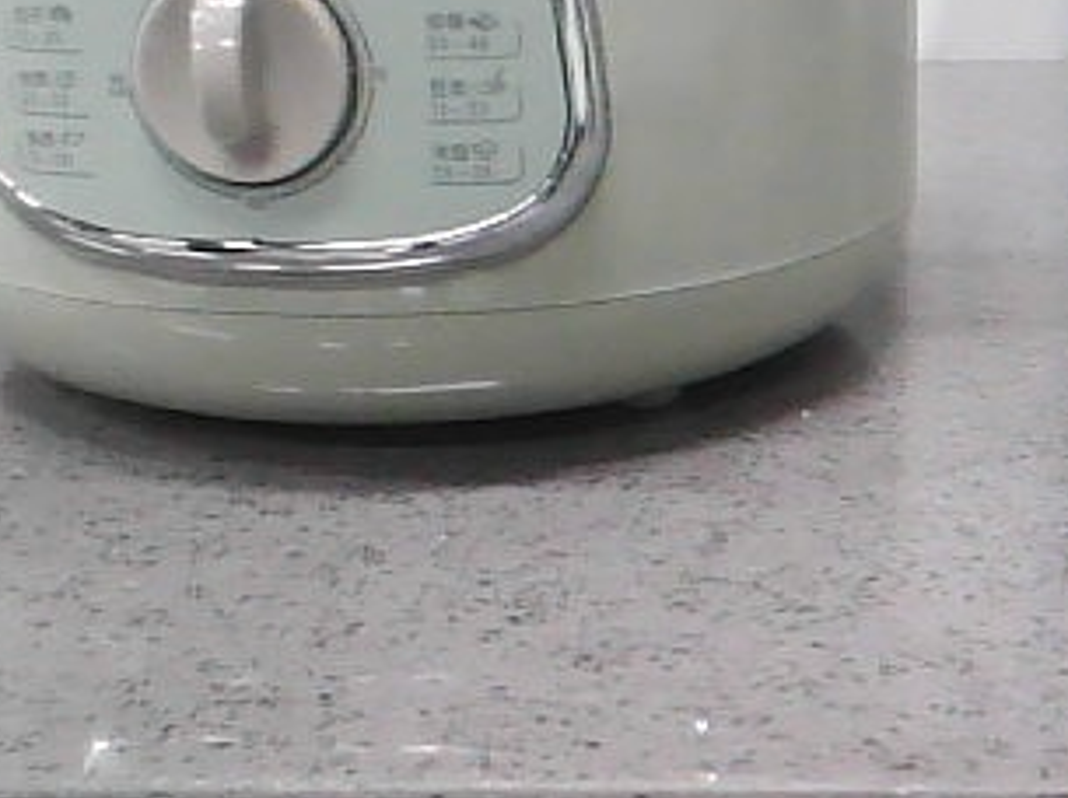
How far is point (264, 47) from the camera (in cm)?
30.4
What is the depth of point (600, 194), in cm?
33.5
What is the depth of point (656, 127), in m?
0.34
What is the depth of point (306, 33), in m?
0.30
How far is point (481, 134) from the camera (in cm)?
31.5
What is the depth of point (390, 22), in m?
0.31
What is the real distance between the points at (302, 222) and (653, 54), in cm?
7.4
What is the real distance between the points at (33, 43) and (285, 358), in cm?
7.2
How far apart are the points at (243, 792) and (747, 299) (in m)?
0.16
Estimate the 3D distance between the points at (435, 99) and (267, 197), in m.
0.04
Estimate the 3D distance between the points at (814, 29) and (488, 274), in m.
0.09
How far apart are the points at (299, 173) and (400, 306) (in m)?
0.03
